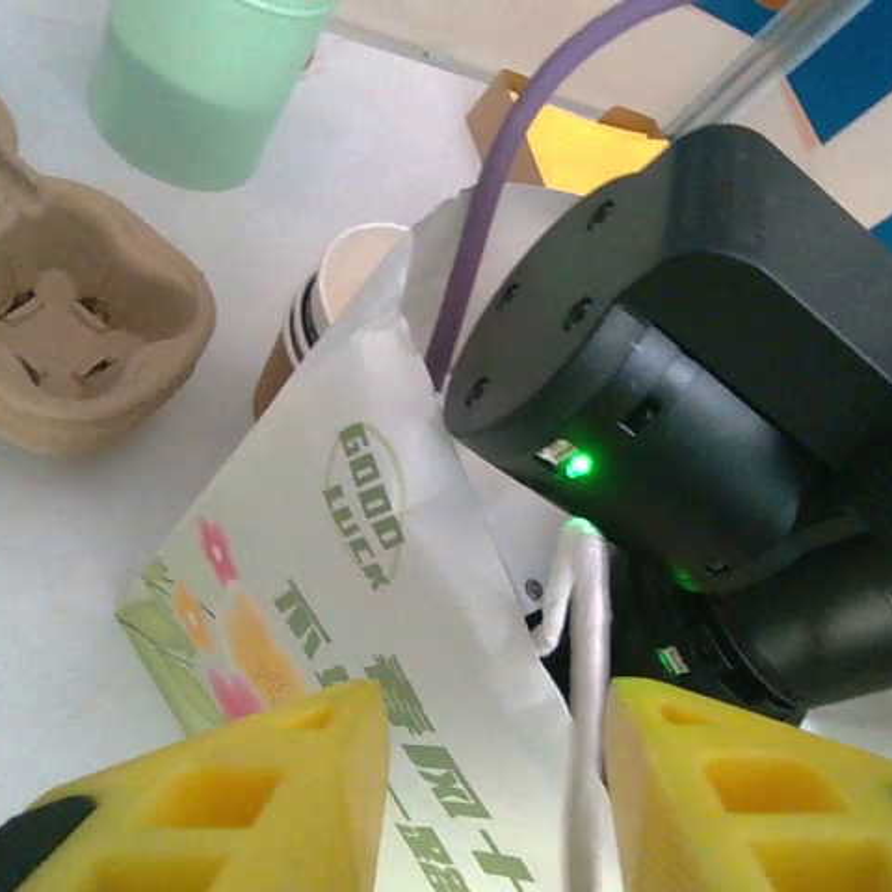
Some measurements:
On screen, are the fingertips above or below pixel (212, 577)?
below
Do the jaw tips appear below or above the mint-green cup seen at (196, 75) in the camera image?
below
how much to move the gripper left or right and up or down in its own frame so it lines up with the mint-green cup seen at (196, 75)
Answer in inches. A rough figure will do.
left 6 in / up 3 in
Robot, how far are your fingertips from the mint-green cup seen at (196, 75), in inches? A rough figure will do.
around 16 in
